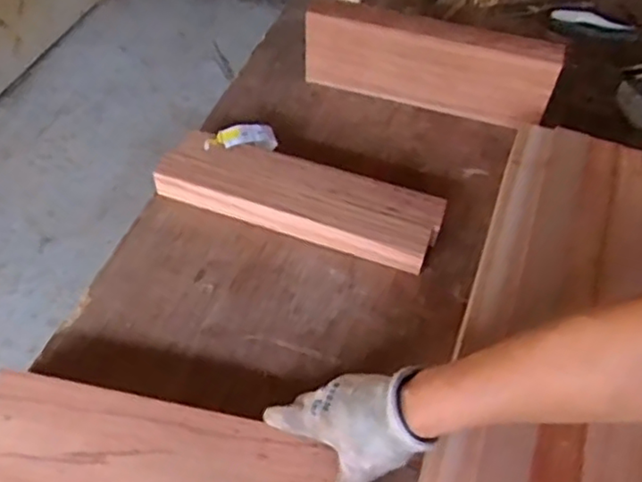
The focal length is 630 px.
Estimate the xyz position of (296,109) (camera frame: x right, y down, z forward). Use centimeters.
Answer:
(-3.7, -20.0, 95.1)

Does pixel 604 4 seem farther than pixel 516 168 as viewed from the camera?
Yes

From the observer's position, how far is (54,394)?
0.661 m

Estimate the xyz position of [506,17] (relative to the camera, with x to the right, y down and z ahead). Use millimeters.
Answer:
(310, -373, 1035)

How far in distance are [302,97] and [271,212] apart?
0.233 metres

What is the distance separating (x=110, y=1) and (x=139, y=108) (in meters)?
0.442

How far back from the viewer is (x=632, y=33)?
1010 millimetres

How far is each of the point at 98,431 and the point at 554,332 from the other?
1.473 feet

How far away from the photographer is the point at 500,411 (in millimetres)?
514

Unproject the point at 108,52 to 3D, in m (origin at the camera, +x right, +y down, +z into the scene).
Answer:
(-0.681, -0.604, 1.990)

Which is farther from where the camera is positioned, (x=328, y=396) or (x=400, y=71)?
(x=400, y=71)

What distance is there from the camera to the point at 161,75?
1954 millimetres

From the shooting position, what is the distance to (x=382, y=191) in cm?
82.4

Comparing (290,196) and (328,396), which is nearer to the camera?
(328,396)

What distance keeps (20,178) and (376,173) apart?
1.254m

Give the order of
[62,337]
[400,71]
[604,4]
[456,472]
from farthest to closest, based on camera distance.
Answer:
[604,4]
[400,71]
[62,337]
[456,472]

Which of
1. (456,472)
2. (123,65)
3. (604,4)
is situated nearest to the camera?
(456,472)

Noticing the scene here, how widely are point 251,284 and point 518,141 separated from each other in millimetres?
385

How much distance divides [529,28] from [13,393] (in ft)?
3.015

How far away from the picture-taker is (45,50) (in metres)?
1.978

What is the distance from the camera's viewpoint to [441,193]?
2.877 ft

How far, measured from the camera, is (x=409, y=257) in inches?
31.11

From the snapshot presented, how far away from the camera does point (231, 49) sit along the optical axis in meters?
1.898
